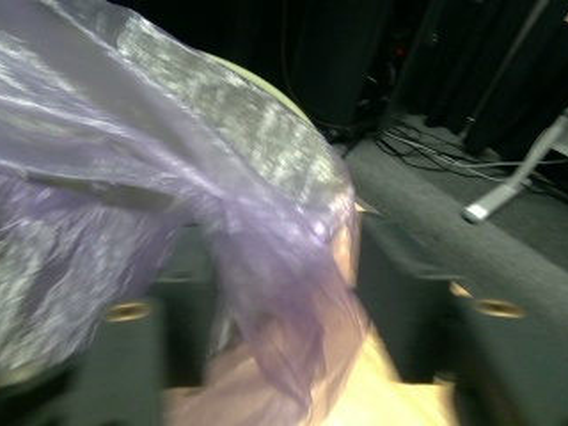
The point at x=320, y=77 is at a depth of 1.6 metres.
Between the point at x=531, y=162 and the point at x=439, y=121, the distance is 0.5 metres.
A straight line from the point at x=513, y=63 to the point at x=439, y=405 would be 1.8 metres long.
